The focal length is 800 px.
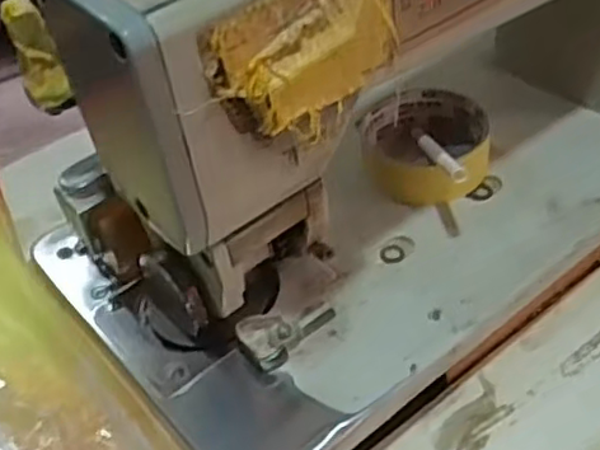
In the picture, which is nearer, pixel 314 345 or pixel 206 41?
pixel 206 41

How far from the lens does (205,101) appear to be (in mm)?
312

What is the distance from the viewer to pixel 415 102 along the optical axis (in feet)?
1.74

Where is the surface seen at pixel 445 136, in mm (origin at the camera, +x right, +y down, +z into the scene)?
(97, -59, 529)

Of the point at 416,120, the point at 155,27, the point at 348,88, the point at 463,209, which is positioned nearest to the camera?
the point at 155,27

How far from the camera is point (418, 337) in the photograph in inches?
16.44

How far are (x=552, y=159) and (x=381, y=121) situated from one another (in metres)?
0.11

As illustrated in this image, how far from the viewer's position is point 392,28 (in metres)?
0.36

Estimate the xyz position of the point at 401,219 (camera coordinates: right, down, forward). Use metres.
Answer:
(0.061, -0.003, 0.480)

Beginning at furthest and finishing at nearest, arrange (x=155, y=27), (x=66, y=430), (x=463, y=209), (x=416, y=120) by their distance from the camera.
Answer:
(x=416, y=120) > (x=463, y=209) > (x=66, y=430) > (x=155, y=27)

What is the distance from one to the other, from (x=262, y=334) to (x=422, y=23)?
0.18 m

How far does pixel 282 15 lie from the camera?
31.3 centimetres

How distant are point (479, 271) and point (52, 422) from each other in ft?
0.80

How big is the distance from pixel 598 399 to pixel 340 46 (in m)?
0.25

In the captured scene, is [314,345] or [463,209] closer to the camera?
[314,345]

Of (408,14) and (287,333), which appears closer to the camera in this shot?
(408,14)

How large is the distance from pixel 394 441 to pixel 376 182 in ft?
0.53

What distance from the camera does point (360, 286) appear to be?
1.466 feet

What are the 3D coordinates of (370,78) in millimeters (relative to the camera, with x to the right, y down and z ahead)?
(32, -67, 364)

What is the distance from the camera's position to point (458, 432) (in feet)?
1.41

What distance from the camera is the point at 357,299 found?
0.44 meters

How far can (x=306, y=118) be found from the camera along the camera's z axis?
1.083 ft

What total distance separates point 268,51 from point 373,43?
57 mm
